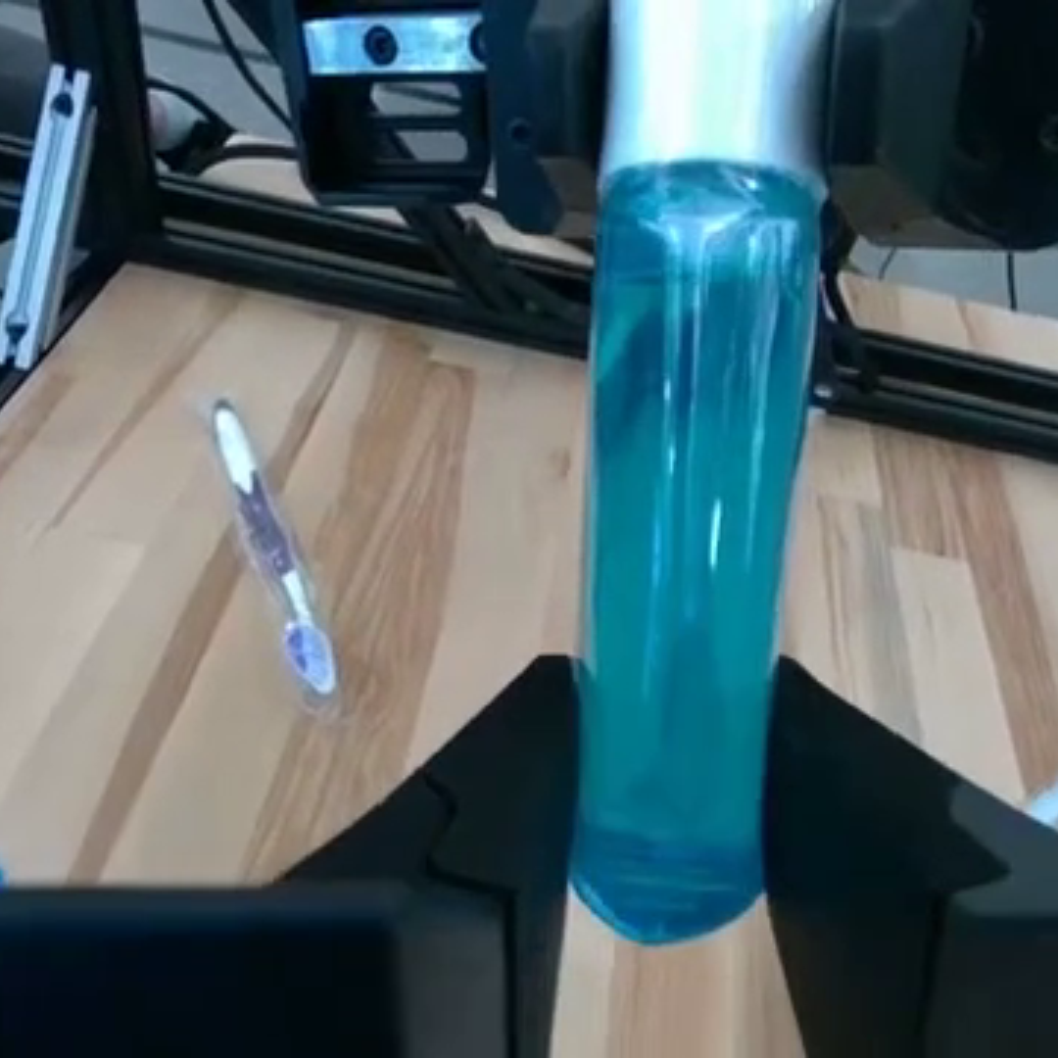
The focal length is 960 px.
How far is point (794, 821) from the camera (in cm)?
8.4
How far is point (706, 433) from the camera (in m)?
0.087
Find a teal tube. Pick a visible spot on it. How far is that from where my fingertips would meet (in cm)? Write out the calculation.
Where the fingertips would meet: pixel (659, 694), depth ≈ 10.9 cm
Teal tube: pixel (697, 501), depth ≈ 8.8 cm
Ahead = object depth − fingertip depth = 8.8 − 10.9 = -2.1 cm
Right of the fingertips ≈ 0.1 cm
Down from the fingertips ≈ -2.1 cm
Straight-line distance = √(ahead² + right² + down²) = √((-2.1)² + 0.1² + (-2.1)²) = 3.0 cm
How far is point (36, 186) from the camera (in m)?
0.477
